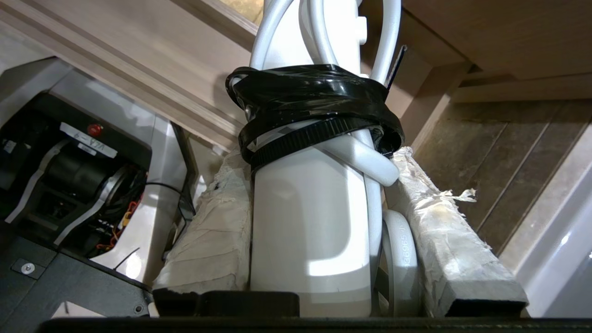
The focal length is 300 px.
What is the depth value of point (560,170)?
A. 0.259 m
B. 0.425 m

B. 0.425 m

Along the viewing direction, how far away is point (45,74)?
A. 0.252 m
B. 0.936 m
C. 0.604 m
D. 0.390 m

C. 0.604 m

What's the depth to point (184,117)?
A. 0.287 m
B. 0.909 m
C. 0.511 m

C. 0.511 m

